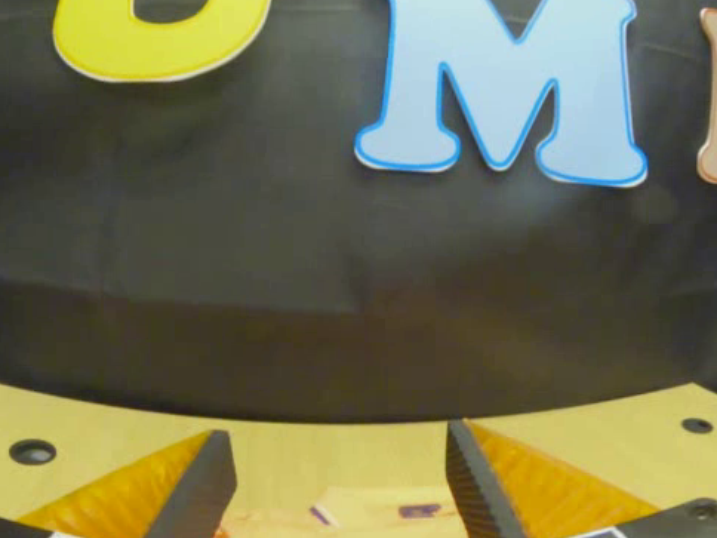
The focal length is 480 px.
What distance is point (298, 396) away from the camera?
0.582m

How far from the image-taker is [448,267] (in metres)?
0.560

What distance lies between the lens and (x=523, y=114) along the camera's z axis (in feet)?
1.709

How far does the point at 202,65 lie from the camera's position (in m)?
0.493

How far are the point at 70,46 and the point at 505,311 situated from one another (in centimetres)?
68.6

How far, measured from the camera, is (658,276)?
624mm

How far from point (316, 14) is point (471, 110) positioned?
0.227 metres

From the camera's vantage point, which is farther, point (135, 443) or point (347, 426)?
point (347, 426)

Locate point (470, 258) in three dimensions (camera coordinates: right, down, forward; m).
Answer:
(0.135, -0.013, 0.561)

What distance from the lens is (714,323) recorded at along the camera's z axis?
674mm

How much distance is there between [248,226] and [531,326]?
39.2cm

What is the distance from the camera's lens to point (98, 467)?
425 mm

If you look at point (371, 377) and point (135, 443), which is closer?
point (135, 443)

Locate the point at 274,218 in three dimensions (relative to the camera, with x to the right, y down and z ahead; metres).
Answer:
(-0.095, -0.064, 0.527)

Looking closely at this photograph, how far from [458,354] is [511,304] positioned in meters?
0.100

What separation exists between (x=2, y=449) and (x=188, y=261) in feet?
1.165

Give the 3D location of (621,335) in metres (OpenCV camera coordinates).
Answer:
(0.398, 0.123, 0.638)

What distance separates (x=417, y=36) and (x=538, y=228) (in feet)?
1.002

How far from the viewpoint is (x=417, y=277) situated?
21.97 inches

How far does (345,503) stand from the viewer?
16.90 inches
